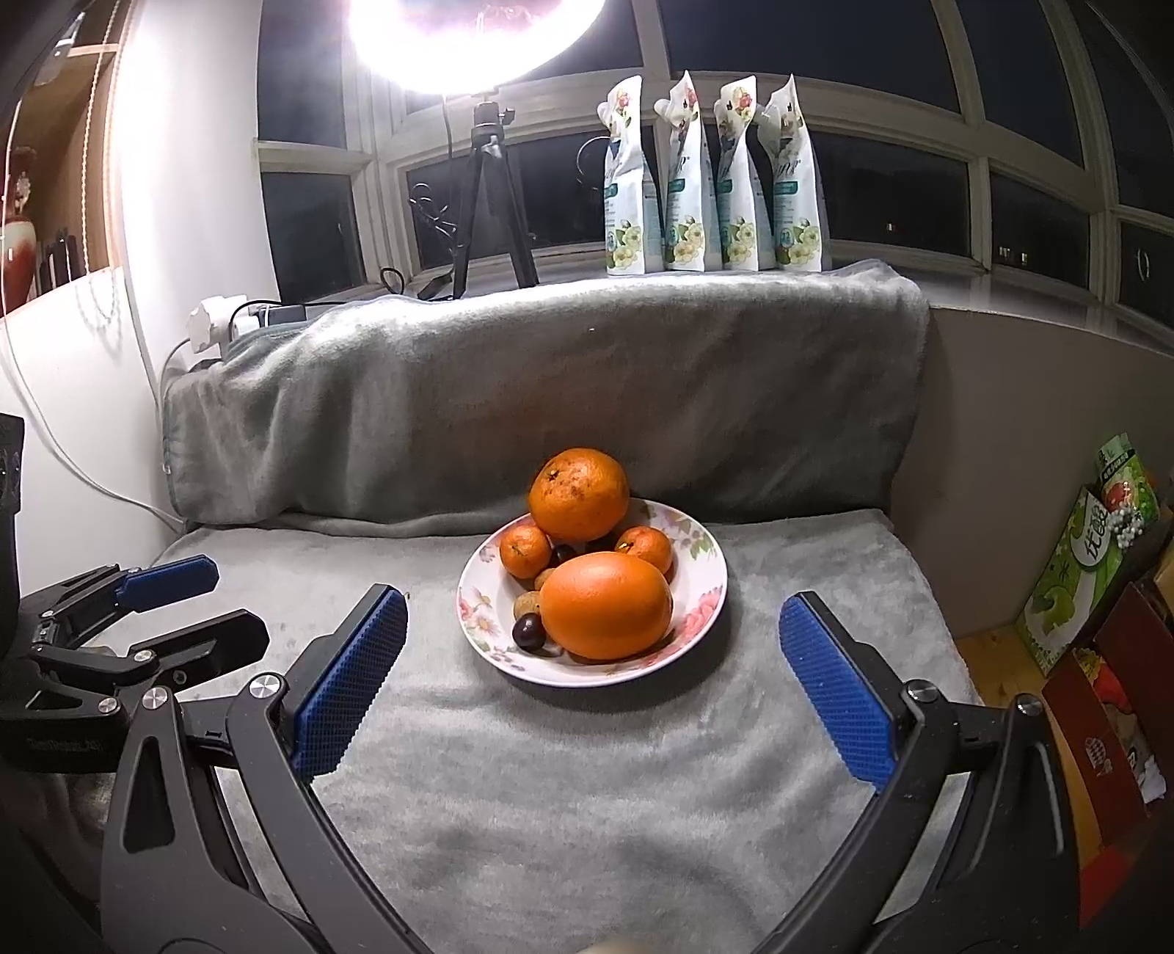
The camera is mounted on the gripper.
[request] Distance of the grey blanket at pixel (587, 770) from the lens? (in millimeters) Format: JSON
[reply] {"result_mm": 195}
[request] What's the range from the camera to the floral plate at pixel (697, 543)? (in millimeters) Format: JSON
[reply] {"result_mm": 309}
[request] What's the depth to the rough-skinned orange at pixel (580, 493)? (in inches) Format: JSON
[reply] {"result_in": 11.9}
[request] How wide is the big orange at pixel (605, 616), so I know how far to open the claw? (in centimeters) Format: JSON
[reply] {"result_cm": 7.3}
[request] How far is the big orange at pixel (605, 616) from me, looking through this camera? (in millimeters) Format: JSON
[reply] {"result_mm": 227}
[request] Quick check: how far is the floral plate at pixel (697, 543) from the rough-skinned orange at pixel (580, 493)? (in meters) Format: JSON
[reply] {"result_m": 0.090}
